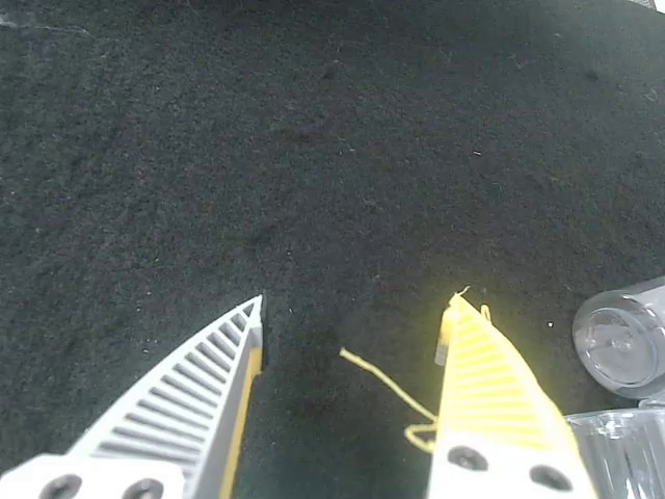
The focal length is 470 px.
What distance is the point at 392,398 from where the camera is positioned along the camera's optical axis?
0.175 m

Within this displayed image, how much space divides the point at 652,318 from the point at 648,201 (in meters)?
0.115

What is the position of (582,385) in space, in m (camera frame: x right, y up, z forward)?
(0.108, -0.058, 0.196)

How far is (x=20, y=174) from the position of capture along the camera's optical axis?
181 mm

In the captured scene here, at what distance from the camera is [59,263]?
16.9 centimetres

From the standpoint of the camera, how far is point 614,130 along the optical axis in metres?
0.282

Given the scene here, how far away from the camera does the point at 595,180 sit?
25.8cm

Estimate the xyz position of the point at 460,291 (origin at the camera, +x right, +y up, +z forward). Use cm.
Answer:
(6.1, -2.1, 20.4)

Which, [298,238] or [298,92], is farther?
[298,92]

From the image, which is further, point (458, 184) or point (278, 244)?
point (458, 184)

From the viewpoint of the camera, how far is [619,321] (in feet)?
0.603

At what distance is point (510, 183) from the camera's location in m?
0.242

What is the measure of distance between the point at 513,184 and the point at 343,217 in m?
0.097

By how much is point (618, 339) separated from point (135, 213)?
19.5 cm

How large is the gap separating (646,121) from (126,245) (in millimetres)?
309

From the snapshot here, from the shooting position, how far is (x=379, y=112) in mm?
243

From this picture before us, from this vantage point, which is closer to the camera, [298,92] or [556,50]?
[298,92]
